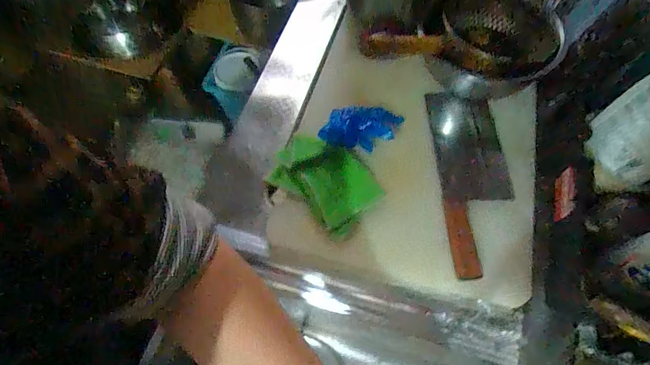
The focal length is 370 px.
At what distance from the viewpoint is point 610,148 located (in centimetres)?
48.4

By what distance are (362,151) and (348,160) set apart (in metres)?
0.026

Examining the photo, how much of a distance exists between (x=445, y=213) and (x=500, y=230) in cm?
8.0

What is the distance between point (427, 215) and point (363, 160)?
0.123 meters

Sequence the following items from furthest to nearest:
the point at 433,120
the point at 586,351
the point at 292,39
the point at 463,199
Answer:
the point at 292,39 > the point at 433,120 > the point at 463,199 > the point at 586,351

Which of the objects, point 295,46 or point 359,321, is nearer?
point 359,321

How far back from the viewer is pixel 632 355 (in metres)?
0.462

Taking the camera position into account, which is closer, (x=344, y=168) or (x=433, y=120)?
(x=344, y=168)

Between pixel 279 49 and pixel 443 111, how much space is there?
71.9cm

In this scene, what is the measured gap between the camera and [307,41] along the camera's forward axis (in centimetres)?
109.5

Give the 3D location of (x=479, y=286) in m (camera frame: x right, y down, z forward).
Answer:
(0.204, 0.138, 0.489)

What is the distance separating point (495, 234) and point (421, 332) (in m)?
0.170

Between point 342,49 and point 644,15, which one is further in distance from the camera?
point 342,49

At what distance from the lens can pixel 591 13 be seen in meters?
0.545

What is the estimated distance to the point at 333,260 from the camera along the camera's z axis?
1.703 ft

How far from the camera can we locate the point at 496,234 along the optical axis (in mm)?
521

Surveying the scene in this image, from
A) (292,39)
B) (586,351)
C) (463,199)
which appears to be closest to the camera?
(586,351)

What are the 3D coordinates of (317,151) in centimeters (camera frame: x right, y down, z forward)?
(-1.1, -4.7, 55.8)

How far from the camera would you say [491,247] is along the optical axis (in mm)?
510

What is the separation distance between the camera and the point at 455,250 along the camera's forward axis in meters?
0.508

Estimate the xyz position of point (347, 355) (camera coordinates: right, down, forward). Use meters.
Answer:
(0.040, 0.307, 0.657)

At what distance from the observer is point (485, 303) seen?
48.2cm

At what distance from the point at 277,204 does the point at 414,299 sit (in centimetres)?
23.4
